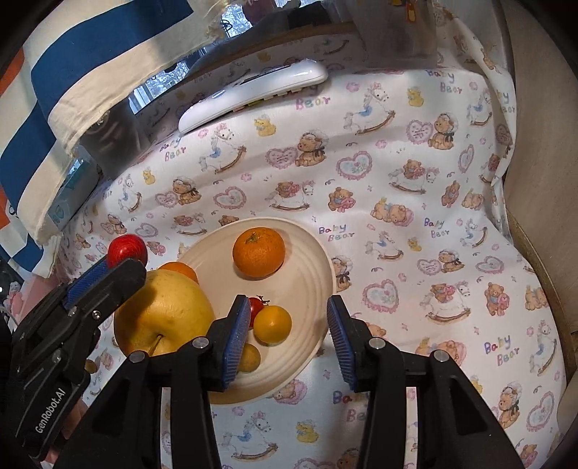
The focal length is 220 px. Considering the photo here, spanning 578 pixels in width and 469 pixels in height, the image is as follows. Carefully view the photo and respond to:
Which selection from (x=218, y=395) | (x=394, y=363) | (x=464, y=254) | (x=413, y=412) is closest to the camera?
(x=394, y=363)

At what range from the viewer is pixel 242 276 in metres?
0.221

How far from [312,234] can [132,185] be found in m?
0.203

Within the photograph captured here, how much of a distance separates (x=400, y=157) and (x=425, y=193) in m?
0.053

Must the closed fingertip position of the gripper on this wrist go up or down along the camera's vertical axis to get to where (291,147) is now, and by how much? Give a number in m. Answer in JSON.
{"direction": "up", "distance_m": 0.118}

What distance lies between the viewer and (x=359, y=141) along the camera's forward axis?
0.572ft

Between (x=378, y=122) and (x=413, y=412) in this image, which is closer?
(x=413, y=412)

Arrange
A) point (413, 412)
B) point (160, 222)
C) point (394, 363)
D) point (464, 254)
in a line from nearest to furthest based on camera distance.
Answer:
point (394, 363)
point (413, 412)
point (464, 254)
point (160, 222)

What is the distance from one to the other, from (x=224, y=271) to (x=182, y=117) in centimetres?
16.5

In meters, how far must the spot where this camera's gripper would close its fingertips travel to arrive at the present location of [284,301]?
0.061

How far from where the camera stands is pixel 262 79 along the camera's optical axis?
133 mm

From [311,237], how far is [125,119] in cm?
27.3

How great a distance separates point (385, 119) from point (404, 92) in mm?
31

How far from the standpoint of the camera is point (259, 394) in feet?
0.395

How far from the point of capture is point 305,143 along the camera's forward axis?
174 millimetres

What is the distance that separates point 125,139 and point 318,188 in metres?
0.249

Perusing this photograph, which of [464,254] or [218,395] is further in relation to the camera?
[464,254]

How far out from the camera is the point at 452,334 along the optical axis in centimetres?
12.9

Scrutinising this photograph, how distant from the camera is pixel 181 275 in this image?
6.28 inches

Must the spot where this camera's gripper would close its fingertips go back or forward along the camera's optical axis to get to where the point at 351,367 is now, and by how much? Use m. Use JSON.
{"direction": "back", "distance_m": 0.061}

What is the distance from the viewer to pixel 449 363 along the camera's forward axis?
5.5cm

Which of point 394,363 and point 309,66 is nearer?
point 394,363

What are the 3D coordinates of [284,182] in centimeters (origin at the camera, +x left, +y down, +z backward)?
(0.4, -6.0, -21.2)

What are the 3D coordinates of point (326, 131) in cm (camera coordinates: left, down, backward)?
(-3.1, -9.2, -16.6)

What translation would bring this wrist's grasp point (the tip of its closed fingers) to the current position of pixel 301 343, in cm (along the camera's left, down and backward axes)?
(-0.8, 3.9, -2.6)

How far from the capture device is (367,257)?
0.197m

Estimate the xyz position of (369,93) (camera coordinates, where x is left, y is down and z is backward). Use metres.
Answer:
(-0.064, -0.118, -0.138)
